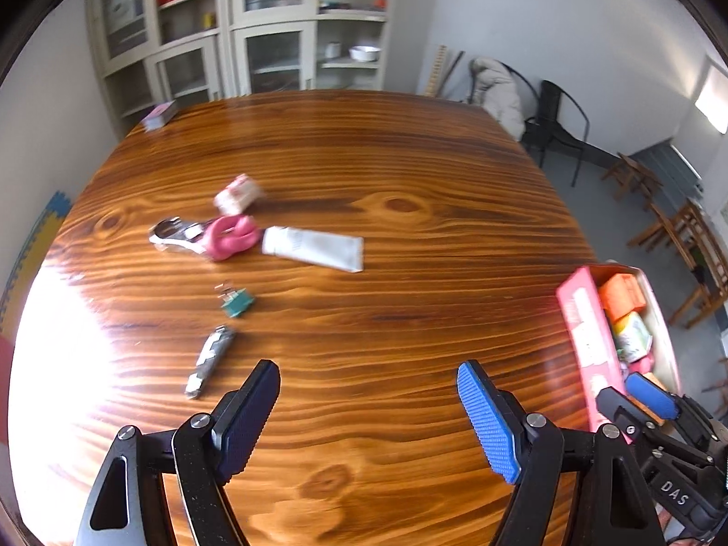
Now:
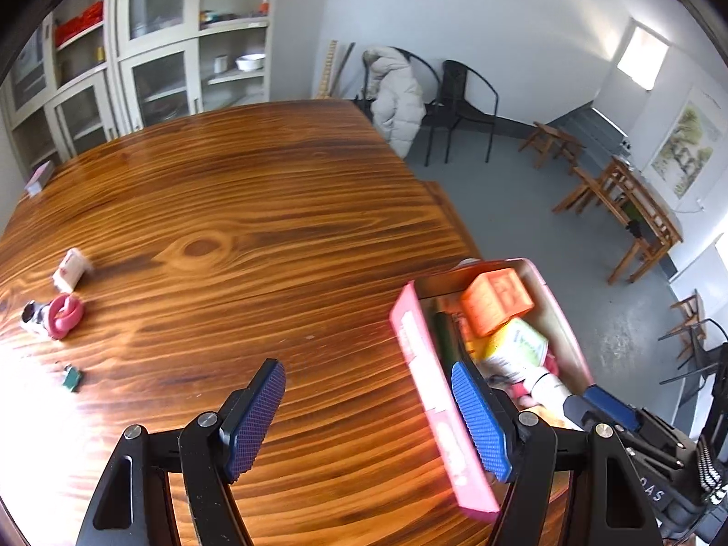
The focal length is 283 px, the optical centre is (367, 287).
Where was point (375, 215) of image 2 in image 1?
[536, 214]
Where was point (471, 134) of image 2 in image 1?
[561, 157]
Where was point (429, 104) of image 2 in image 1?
[527, 121]
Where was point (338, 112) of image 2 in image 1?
[481, 119]
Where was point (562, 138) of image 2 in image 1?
[641, 172]
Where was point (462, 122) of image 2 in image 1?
[553, 144]
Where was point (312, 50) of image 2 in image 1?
[420, 52]
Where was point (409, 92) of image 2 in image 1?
[512, 107]
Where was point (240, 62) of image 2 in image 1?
[353, 51]
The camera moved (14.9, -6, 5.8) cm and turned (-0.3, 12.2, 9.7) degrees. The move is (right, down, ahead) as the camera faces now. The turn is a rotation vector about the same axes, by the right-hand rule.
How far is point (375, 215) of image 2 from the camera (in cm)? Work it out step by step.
Match in image 1: (536, 214)
Lens distortion: too large to triangulate
Depth ≈ 37.4 cm
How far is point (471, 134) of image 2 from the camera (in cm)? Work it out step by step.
Match in image 1: (561, 157)
Lens distortion: too large to triangulate
Depth ≈ 240.4 cm
